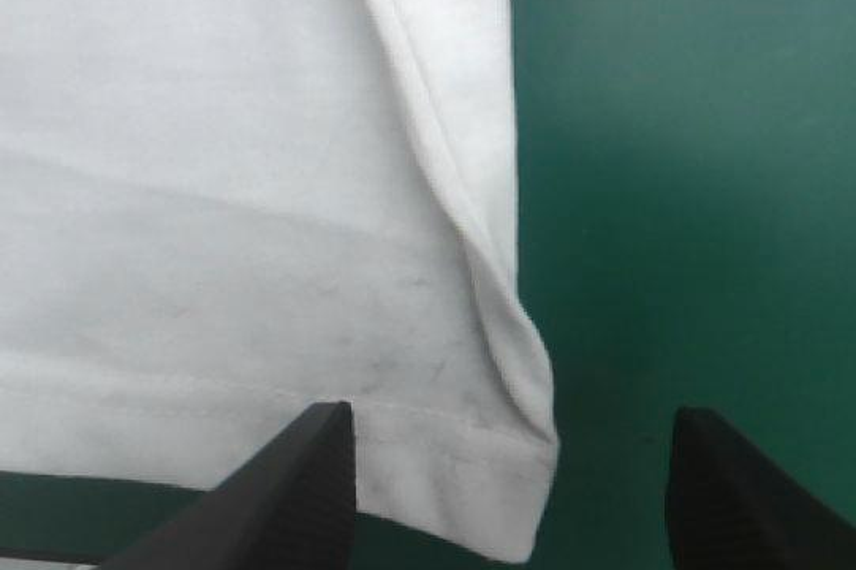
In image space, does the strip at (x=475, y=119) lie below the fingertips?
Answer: No.
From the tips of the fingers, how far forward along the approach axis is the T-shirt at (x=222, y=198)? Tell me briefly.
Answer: The T-shirt at (x=222, y=198): 1.5 centimeters.
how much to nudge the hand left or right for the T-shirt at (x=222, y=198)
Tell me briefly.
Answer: For the T-shirt at (x=222, y=198): 4.6 centimeters to the left.
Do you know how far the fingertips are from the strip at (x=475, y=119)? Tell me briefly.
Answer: 5.3 centimeters away.
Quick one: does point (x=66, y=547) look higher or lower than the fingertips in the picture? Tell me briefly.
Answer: In the picture, point (x=66, y=547) appears lower than the fingertips.
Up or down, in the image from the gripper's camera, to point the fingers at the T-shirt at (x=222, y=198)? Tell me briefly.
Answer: Move up in the image.
